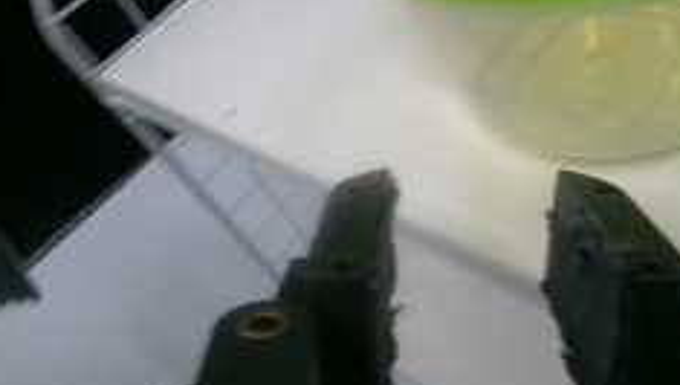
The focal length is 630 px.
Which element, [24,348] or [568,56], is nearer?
[568,56]

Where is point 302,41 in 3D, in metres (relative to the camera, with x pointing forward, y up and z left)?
(0.229, 0.054, 0.013)

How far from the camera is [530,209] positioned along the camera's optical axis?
0.15 metres

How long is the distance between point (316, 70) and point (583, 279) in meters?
0.15

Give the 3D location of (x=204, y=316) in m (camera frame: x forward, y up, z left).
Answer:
(0.434, -0.084, 0.090)

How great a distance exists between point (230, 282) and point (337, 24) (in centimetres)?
25.9

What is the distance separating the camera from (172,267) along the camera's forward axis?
475 mm

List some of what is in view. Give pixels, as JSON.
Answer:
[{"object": "container", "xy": [606, 10]}]

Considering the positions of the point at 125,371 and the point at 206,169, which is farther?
the point at 206,169

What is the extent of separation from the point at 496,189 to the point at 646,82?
0.05 m

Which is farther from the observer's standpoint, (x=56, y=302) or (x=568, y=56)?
(x=56, y=302)

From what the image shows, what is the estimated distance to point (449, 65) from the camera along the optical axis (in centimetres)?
19.1

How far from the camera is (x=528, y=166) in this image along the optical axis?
0.15 metres

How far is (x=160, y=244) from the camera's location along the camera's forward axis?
1.622 ft

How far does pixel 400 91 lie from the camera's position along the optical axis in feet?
0.63

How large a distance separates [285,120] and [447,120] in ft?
0.18

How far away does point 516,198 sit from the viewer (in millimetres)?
150

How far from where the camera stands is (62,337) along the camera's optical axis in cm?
47.2
